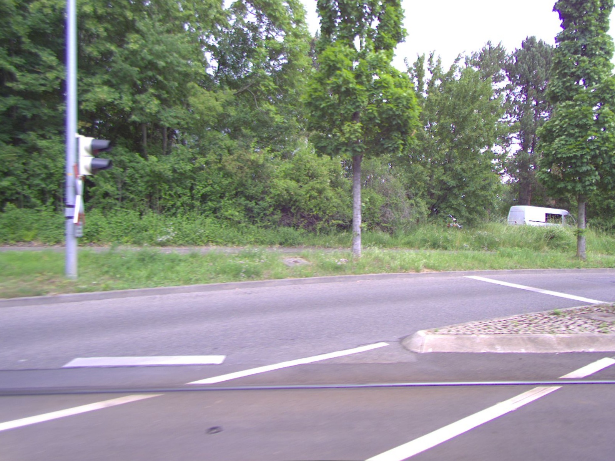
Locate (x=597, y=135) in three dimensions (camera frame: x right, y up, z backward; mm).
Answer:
(10443, 3314, -13103)

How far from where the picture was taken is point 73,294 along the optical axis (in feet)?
23.1

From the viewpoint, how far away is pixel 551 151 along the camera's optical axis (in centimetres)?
1430

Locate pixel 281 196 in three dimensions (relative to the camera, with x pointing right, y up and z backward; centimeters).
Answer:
(-105, 135, -1590)

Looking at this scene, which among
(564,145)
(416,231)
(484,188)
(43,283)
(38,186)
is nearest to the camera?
(43,283)

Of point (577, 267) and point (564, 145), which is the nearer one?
point (577, 267)

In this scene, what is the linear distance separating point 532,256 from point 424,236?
4.74 meters

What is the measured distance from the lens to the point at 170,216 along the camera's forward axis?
13802 millimetres

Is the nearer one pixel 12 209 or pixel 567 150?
pixel 12 209

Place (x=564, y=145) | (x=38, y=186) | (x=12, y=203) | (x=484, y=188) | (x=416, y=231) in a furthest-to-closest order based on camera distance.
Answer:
1. (x=484, y=188)
2. (x=416, y=231)
3. (x=564, y=145)
4. (x=38, y=186)
5. (x=12, y=203)

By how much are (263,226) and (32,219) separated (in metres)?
7.40

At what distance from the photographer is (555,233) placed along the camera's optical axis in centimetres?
1921

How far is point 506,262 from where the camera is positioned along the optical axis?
12653 mm

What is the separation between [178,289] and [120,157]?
795 cm

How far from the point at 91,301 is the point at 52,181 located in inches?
322

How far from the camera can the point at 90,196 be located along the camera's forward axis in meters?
13.9

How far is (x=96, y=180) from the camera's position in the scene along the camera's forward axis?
1302 cm

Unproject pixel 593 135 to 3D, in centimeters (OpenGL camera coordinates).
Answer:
(1025, 328, -1302)

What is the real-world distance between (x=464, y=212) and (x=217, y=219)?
12792mm

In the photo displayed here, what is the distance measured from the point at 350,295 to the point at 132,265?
492 cm

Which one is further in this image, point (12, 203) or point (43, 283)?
point (12, 203)

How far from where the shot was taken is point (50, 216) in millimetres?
12709

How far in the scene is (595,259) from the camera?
46.0ft
